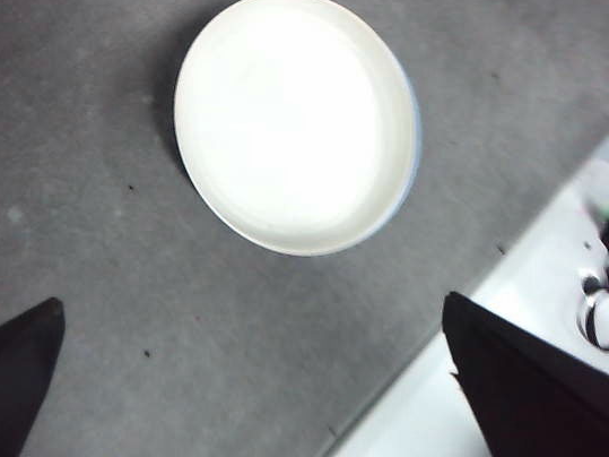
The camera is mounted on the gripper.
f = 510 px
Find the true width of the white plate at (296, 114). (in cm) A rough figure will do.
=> 20 cm
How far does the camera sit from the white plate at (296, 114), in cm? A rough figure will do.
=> Approximately 41 cm.
